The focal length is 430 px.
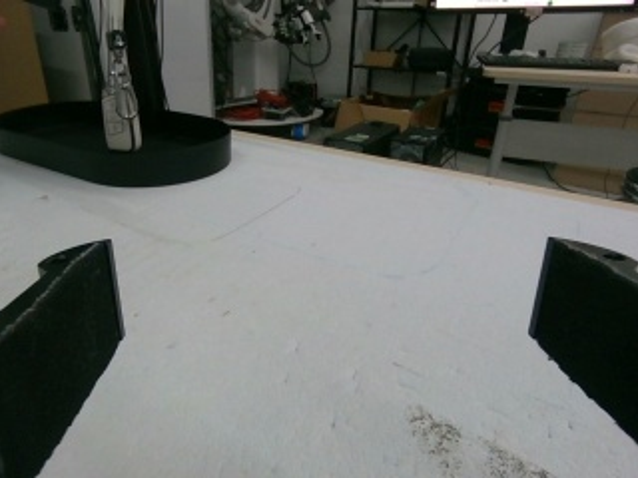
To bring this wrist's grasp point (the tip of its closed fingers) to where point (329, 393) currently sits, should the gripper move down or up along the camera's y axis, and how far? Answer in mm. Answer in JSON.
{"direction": "down", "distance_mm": 56}

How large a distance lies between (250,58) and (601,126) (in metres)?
2.124

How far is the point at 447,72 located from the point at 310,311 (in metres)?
2.924

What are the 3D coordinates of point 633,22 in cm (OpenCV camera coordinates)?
(96.5, -67.0, 143.0)

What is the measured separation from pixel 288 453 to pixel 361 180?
0.938 ft

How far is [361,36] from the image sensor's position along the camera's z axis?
3.222 m

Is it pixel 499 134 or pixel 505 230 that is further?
pixel 499 134

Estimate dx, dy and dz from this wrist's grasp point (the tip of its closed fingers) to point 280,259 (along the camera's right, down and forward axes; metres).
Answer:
(-0.022, 0.006, 0.152)

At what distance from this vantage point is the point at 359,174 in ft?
1.362

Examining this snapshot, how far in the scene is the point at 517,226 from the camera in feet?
1.071

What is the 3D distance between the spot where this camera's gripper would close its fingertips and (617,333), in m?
0.063

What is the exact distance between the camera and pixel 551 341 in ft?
0.301

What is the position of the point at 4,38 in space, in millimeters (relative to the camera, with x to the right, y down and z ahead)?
(-1111, -711, 1425)

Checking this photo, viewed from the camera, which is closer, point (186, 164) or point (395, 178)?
point (186, 164)

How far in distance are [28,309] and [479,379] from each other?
0.572 feet

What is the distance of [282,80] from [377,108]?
1.057 meters

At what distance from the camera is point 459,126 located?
9.060 ft

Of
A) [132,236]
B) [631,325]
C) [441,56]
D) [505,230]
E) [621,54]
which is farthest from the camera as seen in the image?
[441,56]

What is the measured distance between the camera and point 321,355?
0.634ft

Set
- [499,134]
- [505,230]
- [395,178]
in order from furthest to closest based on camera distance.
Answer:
1. [499,134]
2. [395,178]
3. [505,230]

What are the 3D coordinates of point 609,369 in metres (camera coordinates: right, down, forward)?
(0.049, 0.022, 0.078)

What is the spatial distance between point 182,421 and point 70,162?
304mm

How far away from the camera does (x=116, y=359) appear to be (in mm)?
181

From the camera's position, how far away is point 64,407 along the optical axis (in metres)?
0.069

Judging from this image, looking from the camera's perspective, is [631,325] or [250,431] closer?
[631,325]

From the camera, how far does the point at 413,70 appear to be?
291.0 centimetres

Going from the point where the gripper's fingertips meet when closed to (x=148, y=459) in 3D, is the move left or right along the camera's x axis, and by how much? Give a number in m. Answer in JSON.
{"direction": "left", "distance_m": 0.056}
